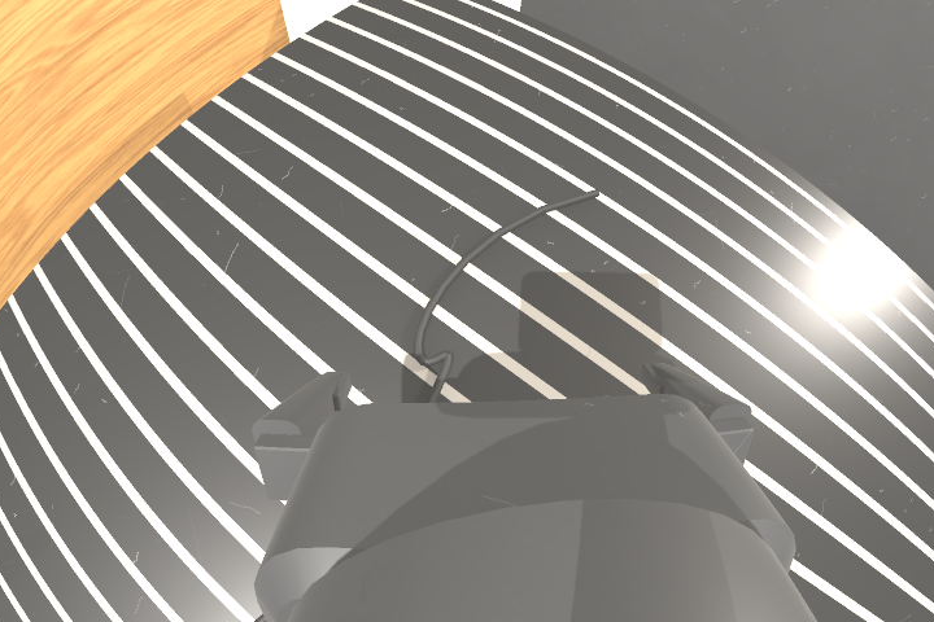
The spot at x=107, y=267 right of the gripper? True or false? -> false
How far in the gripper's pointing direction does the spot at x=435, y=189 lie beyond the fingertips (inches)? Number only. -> 5.7
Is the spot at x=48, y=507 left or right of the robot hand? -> left
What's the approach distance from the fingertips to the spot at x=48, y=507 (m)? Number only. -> 0.008
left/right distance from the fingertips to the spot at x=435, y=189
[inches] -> 1.0 to the left
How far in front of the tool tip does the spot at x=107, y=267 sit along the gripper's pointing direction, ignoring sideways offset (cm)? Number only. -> 10.7
